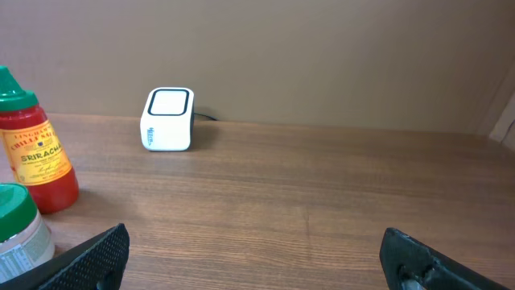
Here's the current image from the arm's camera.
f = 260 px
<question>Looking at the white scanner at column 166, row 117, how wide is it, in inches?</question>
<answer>3.7</answer>
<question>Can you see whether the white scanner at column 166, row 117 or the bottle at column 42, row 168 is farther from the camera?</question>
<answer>white scanner</answer>
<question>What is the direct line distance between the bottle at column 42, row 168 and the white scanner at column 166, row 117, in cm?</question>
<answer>20.9</answer>
